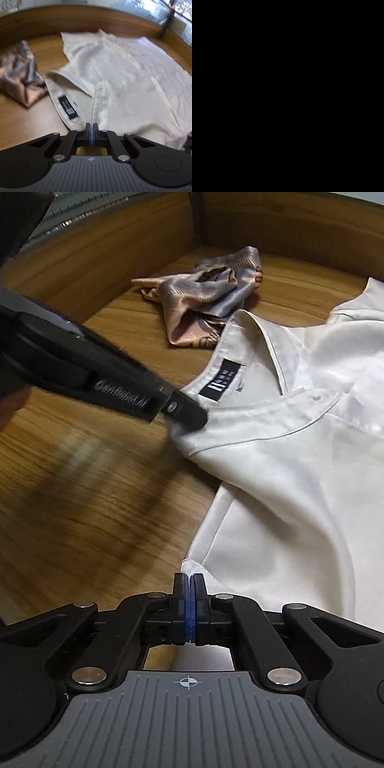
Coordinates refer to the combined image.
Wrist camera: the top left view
Q: If I drew a straight line from the wooden desk at pixel (13,125) to the point at (124,35), how long would it be? Tell me briefly.
A: That's roughly 637 mm.
Q: How distant is the point at (108,137) from the point at (93,154)? Tell me briefly.
A: About 93 mm apart.
Q: Estimate the camera's range to the wooden desk at pixel (13,125). Tell me briefly.
A: Estimated at 151 mm.
Q: Estimate the distance from the camera to the point at (108,137). Tell me briefly.
A: About 86 mm from the camera.
Q: Using depth, how far is the point at (10,37) from the point at (178,81)? Tell me briefly.
A: The distance is about 701 mm.
Q: Give me the range from the camera to the point at (130,142). Tell me briefly.
A: Looks like 75 mm.
Q: what depth is the point at (124,35) at
Tell me briefly.
A: Its depth is about 537 mm.
